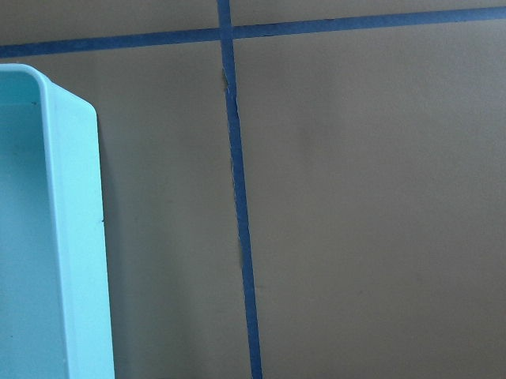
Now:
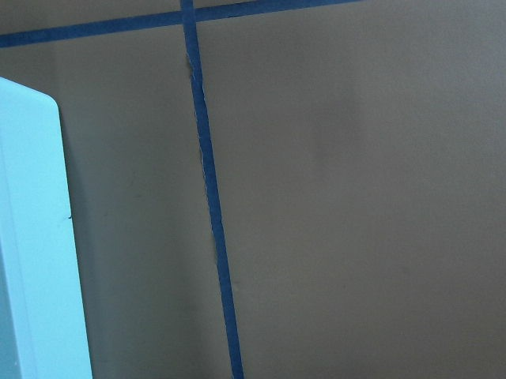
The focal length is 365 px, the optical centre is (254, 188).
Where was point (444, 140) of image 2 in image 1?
[457, 158]
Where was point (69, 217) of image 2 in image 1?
[102, 220]
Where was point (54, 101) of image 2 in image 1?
[93, 108]
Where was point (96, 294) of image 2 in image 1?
[123, 296]
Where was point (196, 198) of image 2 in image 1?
[225, 205]
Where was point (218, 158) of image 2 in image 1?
[248, 167]
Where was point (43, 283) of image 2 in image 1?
[84, 283]
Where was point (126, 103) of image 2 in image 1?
[163, 113]
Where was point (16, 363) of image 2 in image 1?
[64, 360]
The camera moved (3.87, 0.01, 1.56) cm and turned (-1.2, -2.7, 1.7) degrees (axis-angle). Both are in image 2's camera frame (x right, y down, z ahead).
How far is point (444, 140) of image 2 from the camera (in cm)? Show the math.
Match in image 1: (457, 158)
Lens distortion: small
Without the rotation = (457, 158) rotated by (1.2, 2.7, -1.7) degrees = (479, 143)
Disparity in x = 479 - 444 = 35 px
Pixels from centre = 479 - 254 = 225 px
Depth = (focal length * move right - pixels from centre * move ahead) / disparity = (365 * 3.87 - 225 * 1.56) / 35 = (1412.55 - 351) / 35 = 1061.55 / 35 = 30.3 cm
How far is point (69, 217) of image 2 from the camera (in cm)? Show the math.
Match in image 1: (102, 220)
Lens distortion: small
Without the rotation = (102, 220) rotated by (1.2, 2.7, -1.7) degrees = (123, 216)
Disparity in x = 123 - 69 = 54 px
Pixels from centre = 123 - 254 = -131 px
Depth = (focal length * move right - pixels from centre * move ahead) / disparity = (365 * 3.87 - (-131) * 1.56) / 54 = (1412.55 - (-204.36)) / 54 = 1616.91 / 54 = 29.9 cm
